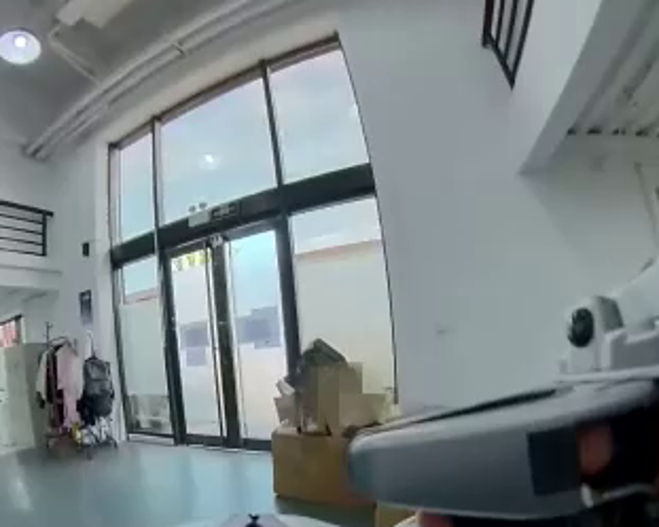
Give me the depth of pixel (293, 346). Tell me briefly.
The camera is 10 feet from pixel (293, 346).
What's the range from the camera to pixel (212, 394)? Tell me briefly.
About 10 feet.
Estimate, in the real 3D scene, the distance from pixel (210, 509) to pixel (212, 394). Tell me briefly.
The distance is about 5 feet.
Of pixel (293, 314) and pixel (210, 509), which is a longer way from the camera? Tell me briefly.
Pixel (293, 314), I'd say.
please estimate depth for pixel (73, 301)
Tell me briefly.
Roughly 12 feet from the viewpoint.
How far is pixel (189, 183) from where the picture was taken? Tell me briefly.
Close to 12 feet.
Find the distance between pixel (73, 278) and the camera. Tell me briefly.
The camera is 12 feet from pixel (73, 278).
